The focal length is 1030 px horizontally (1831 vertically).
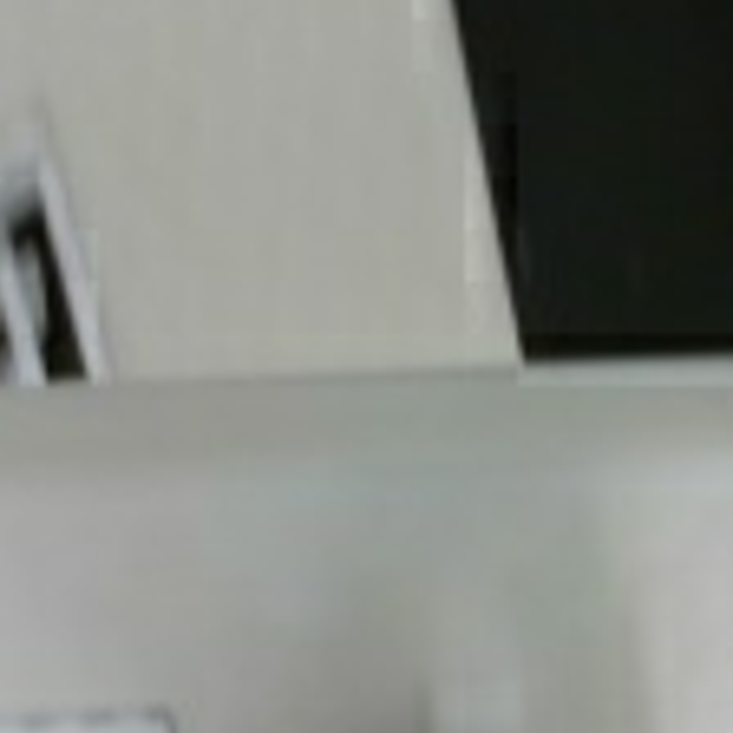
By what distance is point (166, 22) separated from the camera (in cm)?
13.9

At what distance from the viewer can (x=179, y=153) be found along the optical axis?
14.0 cm

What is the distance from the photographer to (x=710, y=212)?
157 mm

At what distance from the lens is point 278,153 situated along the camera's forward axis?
0.459ft

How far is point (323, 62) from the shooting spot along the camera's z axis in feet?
0.454

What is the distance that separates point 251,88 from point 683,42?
0.065 m

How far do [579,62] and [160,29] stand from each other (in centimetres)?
6.1

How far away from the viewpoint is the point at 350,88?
0.138m

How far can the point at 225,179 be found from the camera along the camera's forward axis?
0.141m

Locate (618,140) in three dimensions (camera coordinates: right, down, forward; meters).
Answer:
(0.038, -0.019, 0.155)

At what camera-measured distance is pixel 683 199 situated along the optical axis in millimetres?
156

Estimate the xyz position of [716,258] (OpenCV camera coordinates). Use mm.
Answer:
(54, -9, 158)

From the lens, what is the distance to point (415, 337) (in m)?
0.140

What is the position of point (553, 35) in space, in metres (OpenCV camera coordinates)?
(0.028, -0.028, 0.154)
